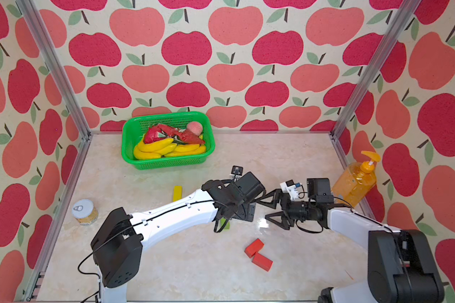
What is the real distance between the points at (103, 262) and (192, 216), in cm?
18.4
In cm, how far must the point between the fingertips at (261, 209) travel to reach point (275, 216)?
6.2
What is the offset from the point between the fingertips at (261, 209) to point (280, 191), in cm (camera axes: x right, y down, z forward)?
4.3, -6.9, -6.6
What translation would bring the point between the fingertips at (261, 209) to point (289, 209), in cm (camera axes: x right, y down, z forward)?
6.8, -1.3, -8.0
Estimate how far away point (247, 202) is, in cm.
64.8
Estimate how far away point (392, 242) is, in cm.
46.8
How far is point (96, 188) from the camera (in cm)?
105.8
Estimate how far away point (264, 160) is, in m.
1.135
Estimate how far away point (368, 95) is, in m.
1.049
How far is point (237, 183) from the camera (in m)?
0.636
